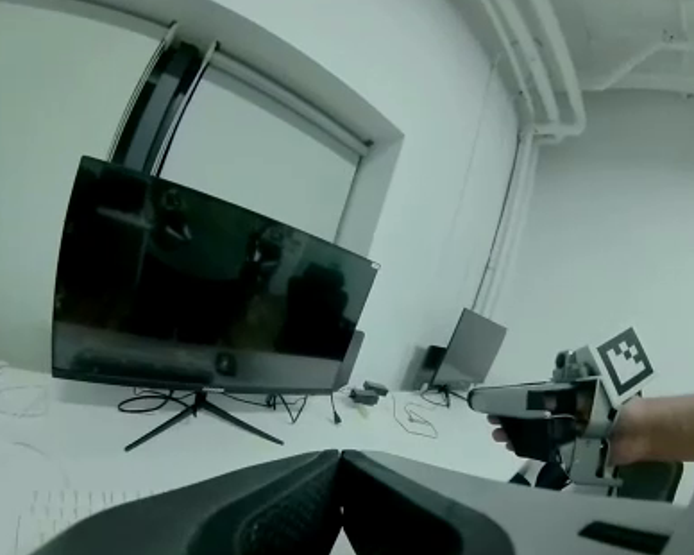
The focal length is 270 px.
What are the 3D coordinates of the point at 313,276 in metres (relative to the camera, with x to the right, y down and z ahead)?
(-0.067, -0.003, 0.549)

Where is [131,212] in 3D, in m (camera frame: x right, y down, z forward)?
(-0.317, -0.108, 0.340)

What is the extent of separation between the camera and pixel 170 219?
376mm

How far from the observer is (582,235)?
1.516m

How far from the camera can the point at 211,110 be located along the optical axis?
2.438ft

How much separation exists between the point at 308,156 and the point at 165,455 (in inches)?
39.22

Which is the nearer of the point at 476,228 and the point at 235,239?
the point at 235,239

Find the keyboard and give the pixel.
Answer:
(59, 518)

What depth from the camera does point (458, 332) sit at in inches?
42.82

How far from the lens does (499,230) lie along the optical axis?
5.487 feet

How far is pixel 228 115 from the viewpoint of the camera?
778 millimetres

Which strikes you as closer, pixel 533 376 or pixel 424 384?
pixel 424 384

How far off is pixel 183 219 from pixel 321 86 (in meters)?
0.725

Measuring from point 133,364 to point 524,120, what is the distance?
2.477m

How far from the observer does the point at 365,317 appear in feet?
3.364

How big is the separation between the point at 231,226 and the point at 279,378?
0.336 m

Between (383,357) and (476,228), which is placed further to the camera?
(476,228)

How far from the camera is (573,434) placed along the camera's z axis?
191 millimetres
